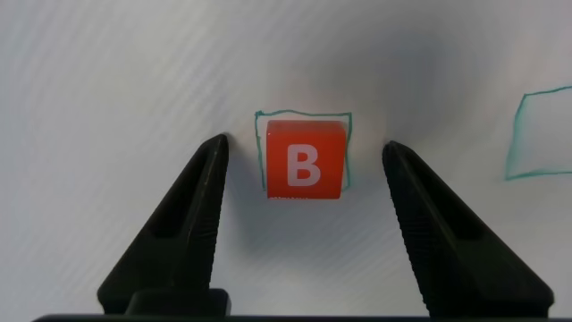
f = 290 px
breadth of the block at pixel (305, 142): 1.2 inches
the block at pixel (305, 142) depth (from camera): 4.3 inches
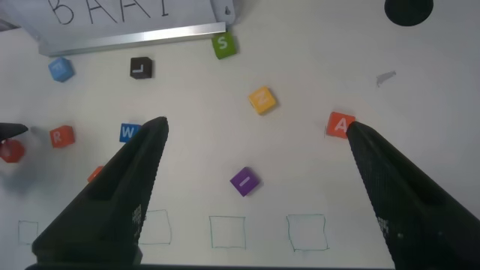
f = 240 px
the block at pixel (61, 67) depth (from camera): 15.9 inches
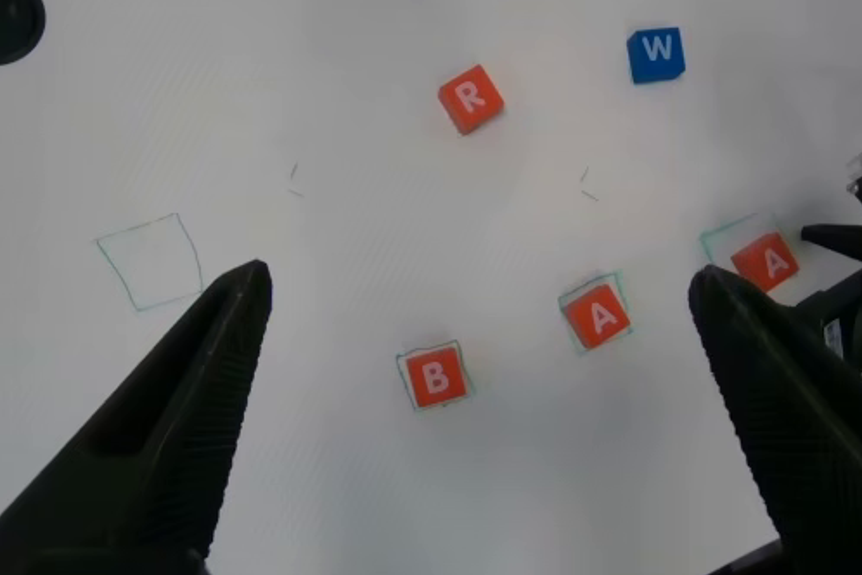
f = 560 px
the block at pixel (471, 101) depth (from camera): 13.3 inches
